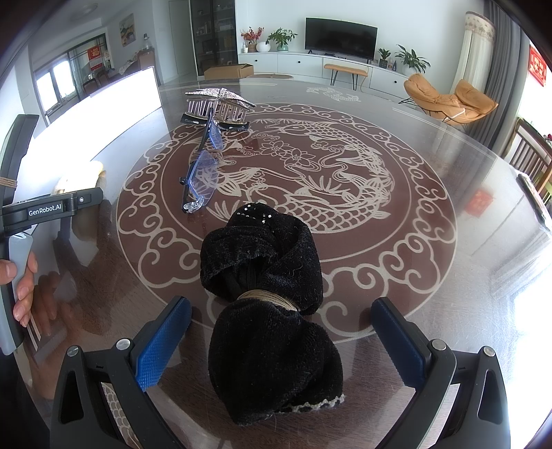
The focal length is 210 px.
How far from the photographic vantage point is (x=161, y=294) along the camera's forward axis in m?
0.117

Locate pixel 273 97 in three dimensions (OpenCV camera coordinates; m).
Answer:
(-0.010, -0.249, 0.322)

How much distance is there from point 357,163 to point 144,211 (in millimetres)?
209

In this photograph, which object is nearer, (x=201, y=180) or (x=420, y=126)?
(x=201, y=180)

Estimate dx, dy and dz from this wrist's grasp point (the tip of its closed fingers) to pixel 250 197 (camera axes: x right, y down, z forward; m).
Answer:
(-0.024, -0.068, 0.037)

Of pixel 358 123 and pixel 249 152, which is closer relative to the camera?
pixel 249 152

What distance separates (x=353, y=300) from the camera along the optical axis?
11.6cm

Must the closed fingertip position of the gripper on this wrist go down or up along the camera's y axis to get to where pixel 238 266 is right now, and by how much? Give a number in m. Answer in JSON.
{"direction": "up", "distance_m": 0.022}

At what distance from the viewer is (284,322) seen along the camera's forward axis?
0.243 feet

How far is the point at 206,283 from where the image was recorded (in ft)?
0.335

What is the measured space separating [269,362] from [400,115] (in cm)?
44.0

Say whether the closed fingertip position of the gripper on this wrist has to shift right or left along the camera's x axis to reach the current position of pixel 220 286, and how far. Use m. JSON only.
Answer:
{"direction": "left", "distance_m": 0.032}

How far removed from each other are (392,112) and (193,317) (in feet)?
1.437

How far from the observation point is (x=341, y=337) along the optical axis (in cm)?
10.4

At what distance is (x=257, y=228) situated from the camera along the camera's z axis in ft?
0.357

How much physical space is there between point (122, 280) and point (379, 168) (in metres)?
0.250

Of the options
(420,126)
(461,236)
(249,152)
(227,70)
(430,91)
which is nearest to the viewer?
(461,236)

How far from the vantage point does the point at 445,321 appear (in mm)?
102

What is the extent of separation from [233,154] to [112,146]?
0.813ft

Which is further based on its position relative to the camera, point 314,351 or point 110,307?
point 110,307

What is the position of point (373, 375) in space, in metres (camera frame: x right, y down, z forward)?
(0.051, 0.075, 0.089)

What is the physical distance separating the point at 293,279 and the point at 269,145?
0.169m

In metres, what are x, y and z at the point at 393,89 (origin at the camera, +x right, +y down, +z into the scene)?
(1.353, -1.746, 1.795)

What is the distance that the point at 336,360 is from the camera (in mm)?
70

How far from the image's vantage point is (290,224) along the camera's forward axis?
113 millimetres

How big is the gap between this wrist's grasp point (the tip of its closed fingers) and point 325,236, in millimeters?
50

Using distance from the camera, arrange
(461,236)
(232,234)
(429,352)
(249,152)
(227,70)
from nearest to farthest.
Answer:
(429,352) < (232,234) < (461,236) < (249,152) < (227,70)
